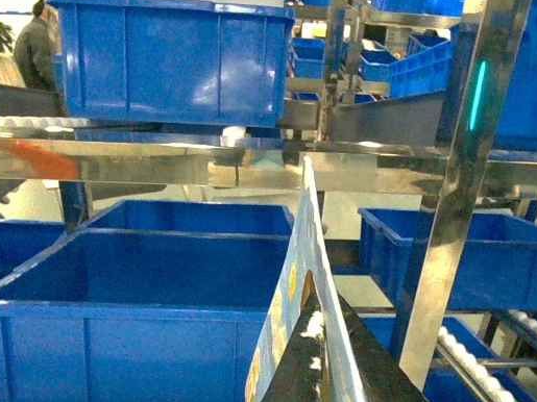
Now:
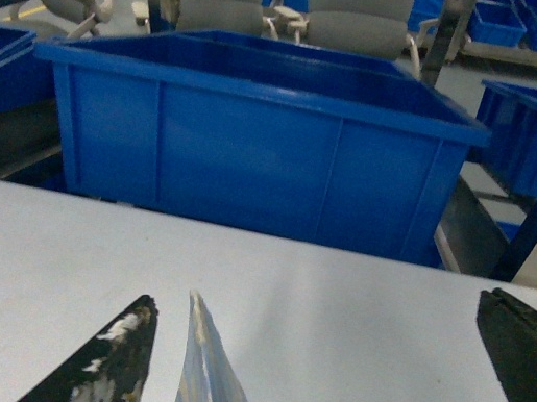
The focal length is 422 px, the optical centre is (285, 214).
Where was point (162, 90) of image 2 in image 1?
[86, 323]
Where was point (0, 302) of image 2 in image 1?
out of view
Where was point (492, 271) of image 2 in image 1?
out of view
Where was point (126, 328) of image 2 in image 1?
on the gripper
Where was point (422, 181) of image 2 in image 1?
hidden
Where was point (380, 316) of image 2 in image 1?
out of view
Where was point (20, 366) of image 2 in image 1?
out of view
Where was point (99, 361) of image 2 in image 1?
on the gripper
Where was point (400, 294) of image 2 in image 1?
out of view
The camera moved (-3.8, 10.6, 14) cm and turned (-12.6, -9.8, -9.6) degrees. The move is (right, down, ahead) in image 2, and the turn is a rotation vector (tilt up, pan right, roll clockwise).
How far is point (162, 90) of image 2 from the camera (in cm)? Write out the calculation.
Same point in image 1: (86, 323)
Lens distortion: small
Corrected for the turn = (86, 323) rotated by (12.6, 9.8, 9.6) degrees = (165, 199)
Parallax in y = 199 - 90 = 109 px
Pixels from centre = 199 - 214 = -15 px
Depth = (focal length × move down - pixels from centre × move ahead) / parallax = (422 × 10.6 - (-15) × 14) / 109 = (4473.2 - (-210)) / 109 = 4683.2 / 109 = 43.0 cm
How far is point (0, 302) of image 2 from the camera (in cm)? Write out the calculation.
Same point in image 1: out of view, so can't triangulate
Estimated depth ≈ 31.6 cm
